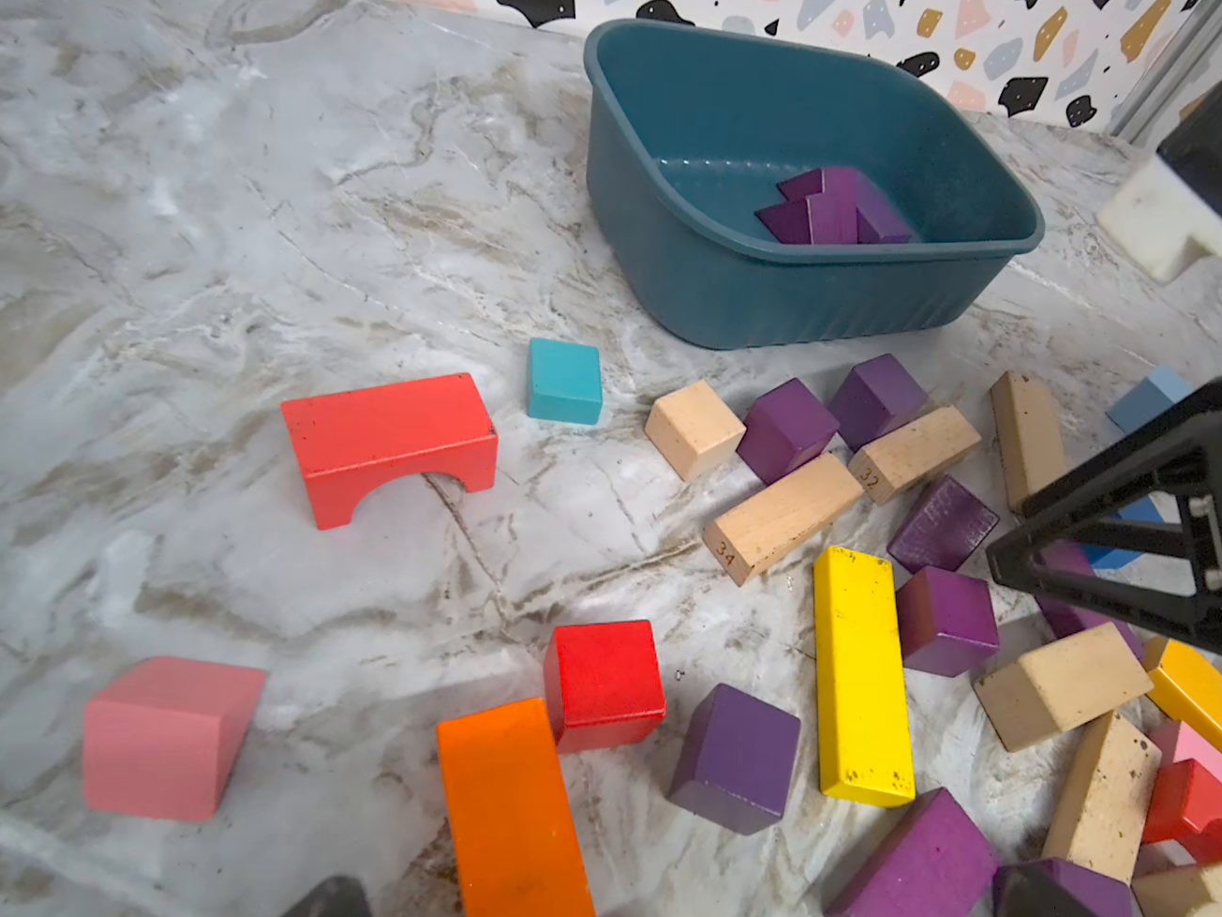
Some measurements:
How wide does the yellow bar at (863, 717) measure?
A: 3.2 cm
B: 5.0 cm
A: 3.2 cm

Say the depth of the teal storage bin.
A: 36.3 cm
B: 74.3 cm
A: 36.3 cm

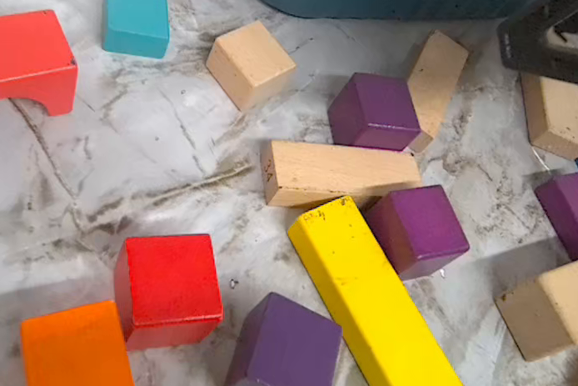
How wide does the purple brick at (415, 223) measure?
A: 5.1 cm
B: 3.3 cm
B: 3.3 cm

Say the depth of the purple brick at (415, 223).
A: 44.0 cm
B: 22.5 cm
B: 22.5 cm

